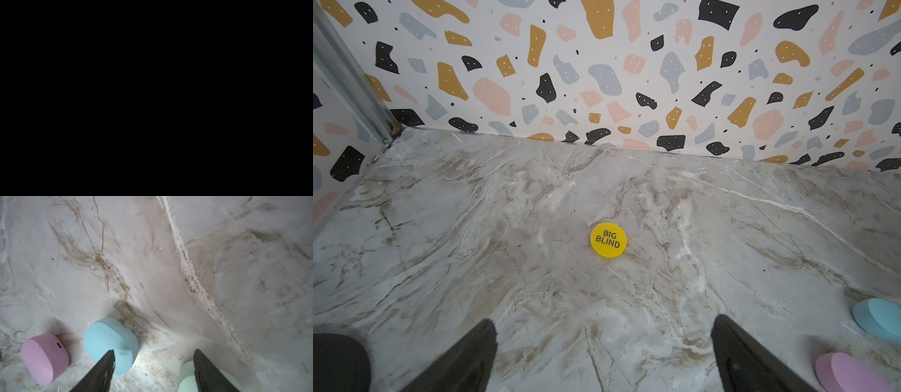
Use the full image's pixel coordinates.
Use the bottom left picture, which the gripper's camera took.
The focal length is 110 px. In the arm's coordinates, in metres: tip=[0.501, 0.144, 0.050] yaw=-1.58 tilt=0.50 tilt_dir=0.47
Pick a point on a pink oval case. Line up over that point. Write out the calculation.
Pink oval case: at (44, 357)
Where the gripper would land: (159, 340)
Offset right in the image ≈ -0.137 m
Offset up in the image ≈ -0.021 m
Image right, in the arm's axes = (cos(yaw), sin(yaw)) = (cos(-1.58), sin(-1.58)) = (-0.009, -1.000)
Image up, in the arm's axes = (-sin(yaw), cos(yaw)) = (1.000, -0.009)
Move = offset right × image right + offset up × image up = -0.137 × (-0.009, -1.000) + (-0.021) × (1.000, -0.009) = (-0.020, 0.137) m
Target = tip + move = (0.501, 0.144) + (-0.020, 0.137) = (0.481, 0.281) m
Length of the move = √((-0.020)² + 0.137²) = 0.138 m
Lined up before moving (within 0.02 m)? 0.138 ≥ 0.02, so no
